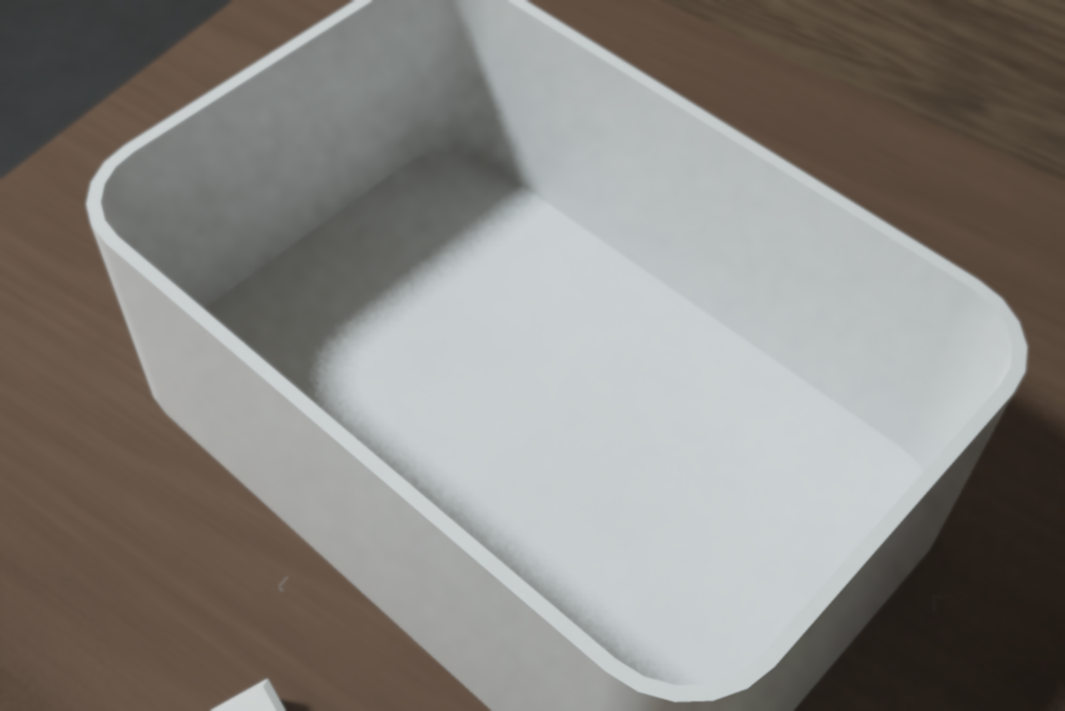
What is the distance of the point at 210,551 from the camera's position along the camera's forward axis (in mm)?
360

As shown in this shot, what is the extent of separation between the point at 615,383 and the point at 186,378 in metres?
0.122

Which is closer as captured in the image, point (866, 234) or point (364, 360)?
point (866, 234)

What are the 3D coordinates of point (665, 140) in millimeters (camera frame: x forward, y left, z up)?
(371, -37, 59)

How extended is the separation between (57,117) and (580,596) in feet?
5.087

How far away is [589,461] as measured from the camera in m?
0.375

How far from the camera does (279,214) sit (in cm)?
40.7

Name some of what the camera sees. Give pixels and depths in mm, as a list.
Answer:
- bin [552,356]: 397 mm

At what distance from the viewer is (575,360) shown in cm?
39.6

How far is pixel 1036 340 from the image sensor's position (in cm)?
40.7

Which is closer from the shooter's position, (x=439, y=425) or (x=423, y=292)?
(x=439, y=425)

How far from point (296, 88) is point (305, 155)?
0.026 m

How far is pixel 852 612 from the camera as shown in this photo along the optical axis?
312 mm

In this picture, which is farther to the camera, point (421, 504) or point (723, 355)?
point (723, 355)

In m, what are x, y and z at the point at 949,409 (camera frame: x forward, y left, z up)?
(0.352, -0.109, -0.014)

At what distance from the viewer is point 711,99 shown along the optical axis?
468mm

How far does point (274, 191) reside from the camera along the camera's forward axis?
399 millimetres
